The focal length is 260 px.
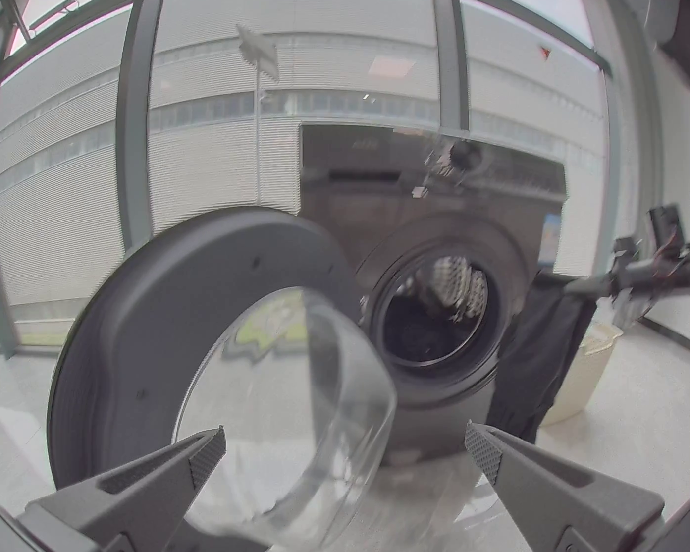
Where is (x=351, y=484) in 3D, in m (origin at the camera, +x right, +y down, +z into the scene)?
(0.010, 0.275, 0.276)

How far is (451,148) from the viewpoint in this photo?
414mm

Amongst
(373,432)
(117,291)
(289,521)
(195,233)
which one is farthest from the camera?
(373,432)

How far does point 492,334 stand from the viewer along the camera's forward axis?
1.779 ft

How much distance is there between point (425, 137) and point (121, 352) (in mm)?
487

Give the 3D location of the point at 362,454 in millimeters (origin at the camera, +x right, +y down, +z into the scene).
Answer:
(26, 245, 304)

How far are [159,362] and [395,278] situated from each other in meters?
0.400

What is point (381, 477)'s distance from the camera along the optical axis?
1.917ft

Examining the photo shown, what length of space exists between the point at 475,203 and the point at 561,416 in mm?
891

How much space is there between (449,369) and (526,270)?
0.970 ft

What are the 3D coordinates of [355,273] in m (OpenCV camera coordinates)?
(0.018, -0.005, 0.460)

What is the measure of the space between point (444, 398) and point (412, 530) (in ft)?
1.124

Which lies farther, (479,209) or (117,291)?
(479,209)

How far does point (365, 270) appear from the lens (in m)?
0.466

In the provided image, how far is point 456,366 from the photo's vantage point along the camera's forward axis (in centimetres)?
57.5

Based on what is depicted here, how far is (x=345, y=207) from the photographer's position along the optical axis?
0.426m

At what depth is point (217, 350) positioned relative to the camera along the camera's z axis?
0.585 feet

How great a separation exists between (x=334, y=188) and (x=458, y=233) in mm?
248

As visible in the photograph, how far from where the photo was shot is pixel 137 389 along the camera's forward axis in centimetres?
11.9

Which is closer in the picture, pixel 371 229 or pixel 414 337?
pixel 371 229

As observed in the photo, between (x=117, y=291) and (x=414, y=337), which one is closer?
(x=117, y=291)

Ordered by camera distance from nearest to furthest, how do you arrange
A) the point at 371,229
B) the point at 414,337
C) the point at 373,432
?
the point at 373,432, the point at 371,229, the point at 414,337

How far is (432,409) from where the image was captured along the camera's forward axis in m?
0.566
